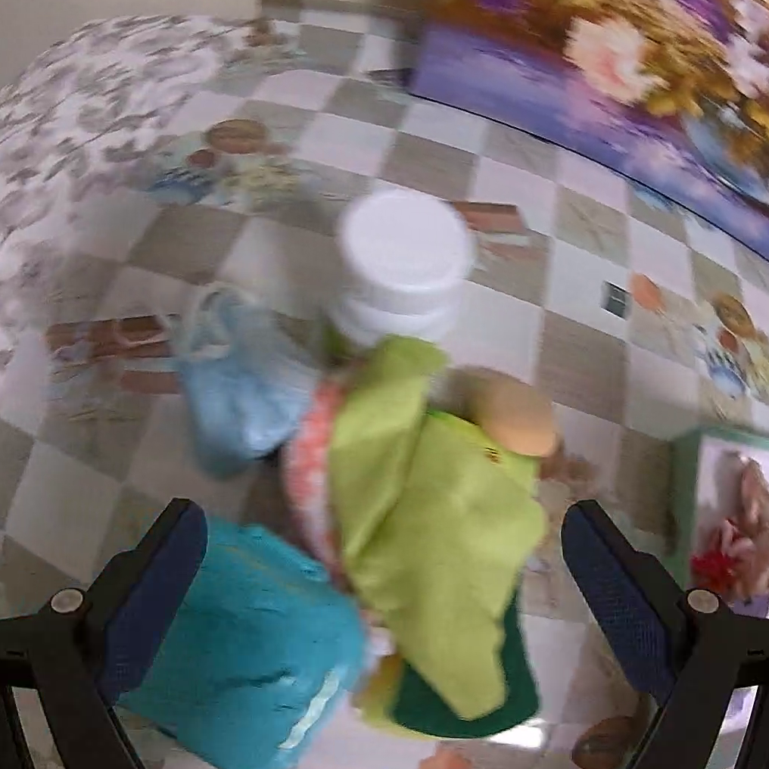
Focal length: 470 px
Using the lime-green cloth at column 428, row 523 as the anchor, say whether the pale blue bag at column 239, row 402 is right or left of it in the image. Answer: left
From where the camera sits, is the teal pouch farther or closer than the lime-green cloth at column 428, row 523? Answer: closer
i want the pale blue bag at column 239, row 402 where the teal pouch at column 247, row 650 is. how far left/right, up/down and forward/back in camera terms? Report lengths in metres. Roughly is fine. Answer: right 0.02 meters, down 0.07 meters, back 0.09 meters
